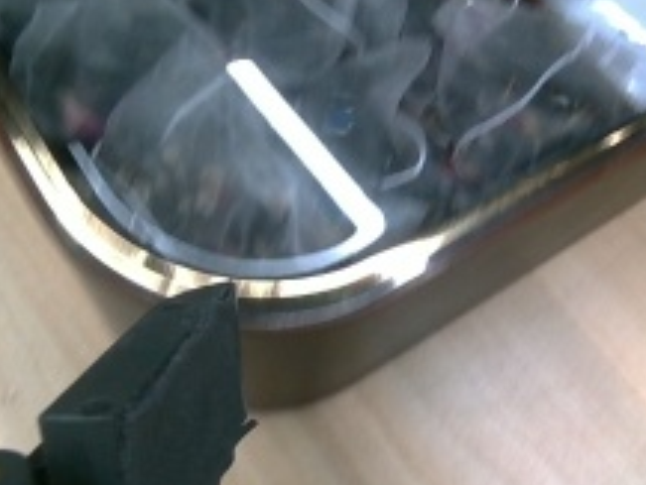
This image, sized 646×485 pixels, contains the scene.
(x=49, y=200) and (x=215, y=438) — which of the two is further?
(x=49, y=200)

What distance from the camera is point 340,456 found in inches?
6.24

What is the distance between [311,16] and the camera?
14.5 centimetres

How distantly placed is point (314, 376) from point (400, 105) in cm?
6.2

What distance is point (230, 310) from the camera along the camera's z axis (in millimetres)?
92

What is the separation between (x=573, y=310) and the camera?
0.600ft

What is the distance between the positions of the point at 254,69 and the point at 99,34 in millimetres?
32

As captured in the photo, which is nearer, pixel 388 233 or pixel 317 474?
pixel 388 233

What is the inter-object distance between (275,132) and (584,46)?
0.08m

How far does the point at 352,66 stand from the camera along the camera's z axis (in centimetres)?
14.5

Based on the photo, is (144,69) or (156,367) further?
(144,69)

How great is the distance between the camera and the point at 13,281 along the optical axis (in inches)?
6.76

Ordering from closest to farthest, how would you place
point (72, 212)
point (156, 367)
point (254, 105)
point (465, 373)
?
point (156, 367), point (72, 212), point (254, 105), point (465, 373)

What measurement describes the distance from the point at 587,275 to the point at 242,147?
115 millimetres

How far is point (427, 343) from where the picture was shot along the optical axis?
0.571ft

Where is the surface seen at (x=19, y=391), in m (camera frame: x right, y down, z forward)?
(-0.070, 0.035, 0.159)

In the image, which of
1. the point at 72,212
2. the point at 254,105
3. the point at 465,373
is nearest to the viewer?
the point at 72,212

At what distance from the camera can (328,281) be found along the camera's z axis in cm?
11.1

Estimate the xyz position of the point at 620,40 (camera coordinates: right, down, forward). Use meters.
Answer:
(0.085, -0.058, 0.177)

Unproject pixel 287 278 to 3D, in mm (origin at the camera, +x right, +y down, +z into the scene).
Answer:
(-6, 6, 112)

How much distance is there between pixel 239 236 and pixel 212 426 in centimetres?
5.0

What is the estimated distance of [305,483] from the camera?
0.15 m

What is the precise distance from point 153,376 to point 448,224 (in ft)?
0.22
